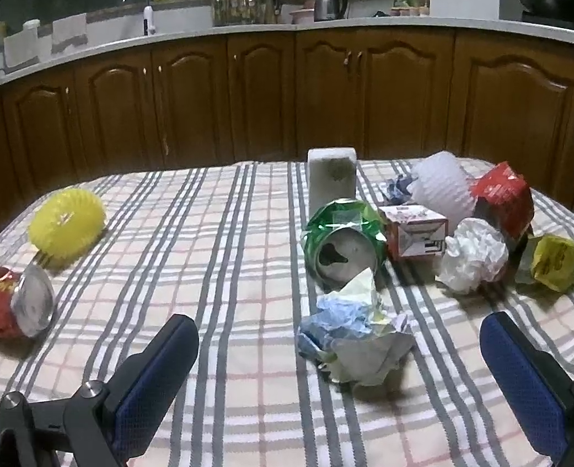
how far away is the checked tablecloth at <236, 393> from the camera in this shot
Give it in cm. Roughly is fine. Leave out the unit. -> 23
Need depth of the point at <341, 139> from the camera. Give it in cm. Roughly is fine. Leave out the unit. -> 152
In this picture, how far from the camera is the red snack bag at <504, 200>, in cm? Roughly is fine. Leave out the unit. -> 27
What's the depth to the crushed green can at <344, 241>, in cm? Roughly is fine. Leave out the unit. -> 30
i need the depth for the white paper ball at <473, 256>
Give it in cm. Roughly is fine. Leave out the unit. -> 27
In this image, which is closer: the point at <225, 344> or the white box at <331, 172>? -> point at <225, 344>
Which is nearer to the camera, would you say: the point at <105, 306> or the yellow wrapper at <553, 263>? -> yellow wrapper at <553, 263>
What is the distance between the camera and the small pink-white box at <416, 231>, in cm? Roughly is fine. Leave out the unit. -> 30
